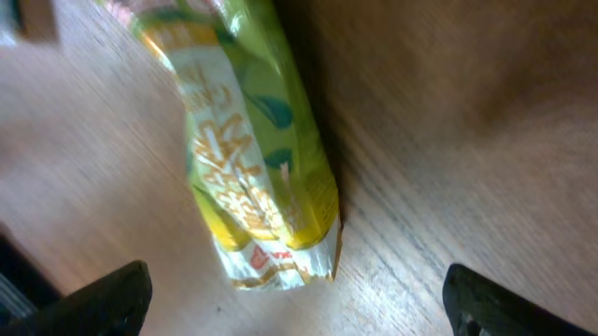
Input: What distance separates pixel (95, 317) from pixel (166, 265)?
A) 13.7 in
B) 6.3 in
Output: B
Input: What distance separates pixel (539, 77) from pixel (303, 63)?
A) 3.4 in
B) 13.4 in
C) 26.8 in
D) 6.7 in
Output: A
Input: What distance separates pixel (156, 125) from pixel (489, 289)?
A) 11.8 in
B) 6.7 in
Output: B
